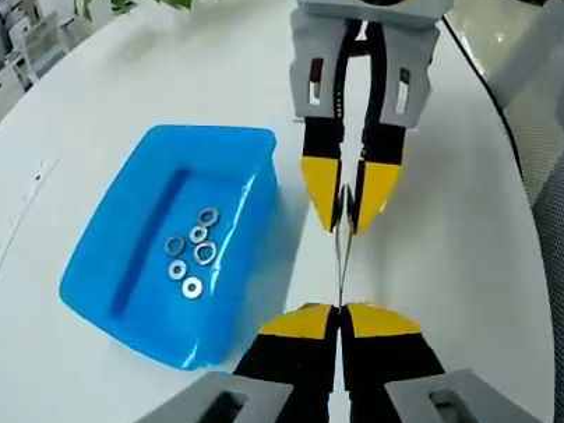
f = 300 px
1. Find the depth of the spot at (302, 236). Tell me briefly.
The spot at (302, 236) sits about 21.6 cm away.
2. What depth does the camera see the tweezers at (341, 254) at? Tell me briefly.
The depth is 20.1 cm.
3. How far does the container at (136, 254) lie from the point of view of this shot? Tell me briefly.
Approximately 22.4 cm.
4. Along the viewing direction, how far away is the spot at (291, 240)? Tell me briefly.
21.5 cm, roughly.
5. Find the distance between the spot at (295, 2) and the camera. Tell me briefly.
Maybe 55.2 cm.
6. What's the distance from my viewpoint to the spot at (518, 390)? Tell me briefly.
Roughly 11.6 cm from the viewpoint.
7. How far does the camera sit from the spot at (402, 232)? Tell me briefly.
Close to 20.2 cm.
